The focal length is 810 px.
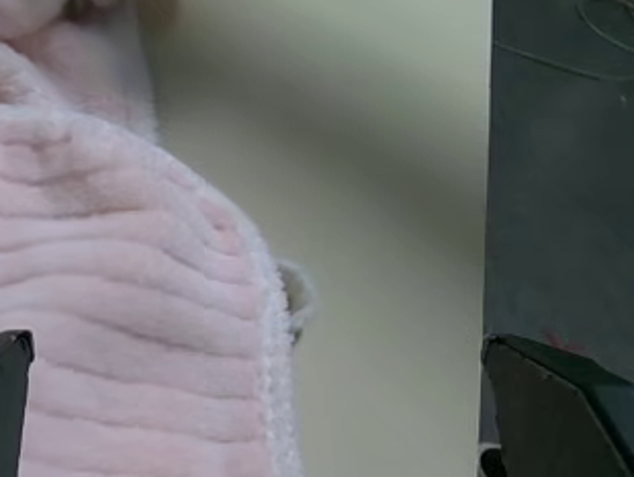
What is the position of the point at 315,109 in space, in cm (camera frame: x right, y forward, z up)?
(-0.1, 31.6, 4.8)

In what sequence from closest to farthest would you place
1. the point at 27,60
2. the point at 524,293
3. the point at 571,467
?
the point at 571,467 → the point at 27,60 → the point at 524,293

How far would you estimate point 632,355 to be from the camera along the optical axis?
54.48 inches

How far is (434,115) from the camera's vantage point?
342 millimetres

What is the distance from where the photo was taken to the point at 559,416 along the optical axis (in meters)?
0.11

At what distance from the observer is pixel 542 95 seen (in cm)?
177.7

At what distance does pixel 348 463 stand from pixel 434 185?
12.9 centimetres

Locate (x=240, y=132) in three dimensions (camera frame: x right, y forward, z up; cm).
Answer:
(-2.8, 29.2, 3.7)

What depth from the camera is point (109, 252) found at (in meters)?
0.23

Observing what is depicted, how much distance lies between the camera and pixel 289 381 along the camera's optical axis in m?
0.22

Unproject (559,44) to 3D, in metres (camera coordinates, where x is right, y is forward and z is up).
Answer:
(0.527, 1.922, 0.424)

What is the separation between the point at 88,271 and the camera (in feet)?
0.72

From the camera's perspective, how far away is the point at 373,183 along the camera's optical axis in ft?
0.98

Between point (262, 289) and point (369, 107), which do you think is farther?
point (369, 107)

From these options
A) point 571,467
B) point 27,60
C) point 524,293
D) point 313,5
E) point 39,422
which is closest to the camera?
point 571,467

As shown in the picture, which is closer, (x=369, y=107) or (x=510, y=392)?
(x=510, y=392)

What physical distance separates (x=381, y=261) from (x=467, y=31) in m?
0.17

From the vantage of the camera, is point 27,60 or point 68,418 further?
point 27,60

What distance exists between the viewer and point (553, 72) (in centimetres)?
184.5

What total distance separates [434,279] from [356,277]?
29mm

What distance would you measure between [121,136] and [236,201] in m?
0.04

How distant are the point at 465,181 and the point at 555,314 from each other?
112.2 cm

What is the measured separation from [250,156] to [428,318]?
82 millimetres
